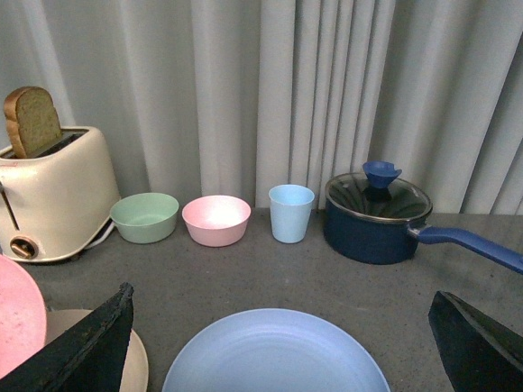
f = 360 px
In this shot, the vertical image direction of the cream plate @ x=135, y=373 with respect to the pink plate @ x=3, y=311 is down.
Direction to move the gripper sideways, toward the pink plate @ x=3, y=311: left.
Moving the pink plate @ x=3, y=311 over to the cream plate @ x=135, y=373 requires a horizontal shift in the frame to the right.
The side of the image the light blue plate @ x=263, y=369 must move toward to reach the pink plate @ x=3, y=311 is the left.
